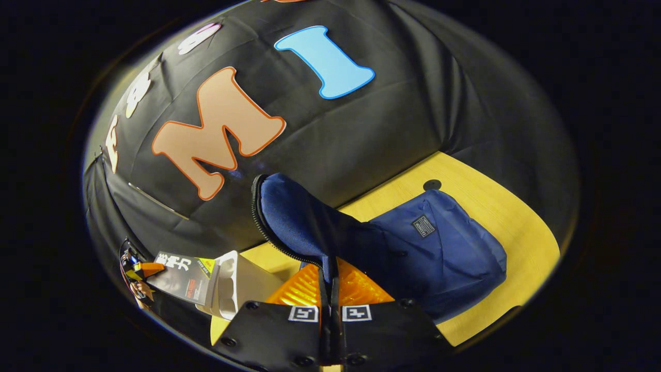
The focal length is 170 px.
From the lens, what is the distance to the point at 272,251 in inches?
20.36

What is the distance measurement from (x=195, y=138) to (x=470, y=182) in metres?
0.686

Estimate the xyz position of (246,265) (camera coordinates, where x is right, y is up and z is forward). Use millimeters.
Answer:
(-192, -192, 305)

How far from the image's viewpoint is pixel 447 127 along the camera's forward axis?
38.0 centimetres

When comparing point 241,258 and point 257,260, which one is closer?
point 241,258

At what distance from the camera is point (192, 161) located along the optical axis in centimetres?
31.4

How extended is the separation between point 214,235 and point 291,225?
0.559m

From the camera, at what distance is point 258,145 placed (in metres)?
0.343

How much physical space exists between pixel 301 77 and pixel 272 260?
59.3 cm

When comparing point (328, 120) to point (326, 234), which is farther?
point (328, 120)

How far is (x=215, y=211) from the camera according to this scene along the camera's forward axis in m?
0.413

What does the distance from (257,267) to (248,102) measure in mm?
440

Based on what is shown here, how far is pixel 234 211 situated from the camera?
43.0 centimetres

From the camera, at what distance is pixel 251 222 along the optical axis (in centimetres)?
46.9

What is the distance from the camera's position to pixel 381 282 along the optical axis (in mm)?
216

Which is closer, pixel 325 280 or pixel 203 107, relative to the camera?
pixel 325 280

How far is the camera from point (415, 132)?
0.386 meters

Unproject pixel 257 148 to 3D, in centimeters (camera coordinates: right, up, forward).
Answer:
(-16.8, 11.3, 34.6)

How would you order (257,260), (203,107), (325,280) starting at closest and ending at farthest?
(325,280) < (203,107) < (257,260)

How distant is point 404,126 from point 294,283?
44.1 cm

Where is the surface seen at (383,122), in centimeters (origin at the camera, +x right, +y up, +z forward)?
(13.3, 19.3, 36.1)

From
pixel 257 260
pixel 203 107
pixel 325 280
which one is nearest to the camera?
pixel 325 280

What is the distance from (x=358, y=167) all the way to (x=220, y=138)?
356 mm
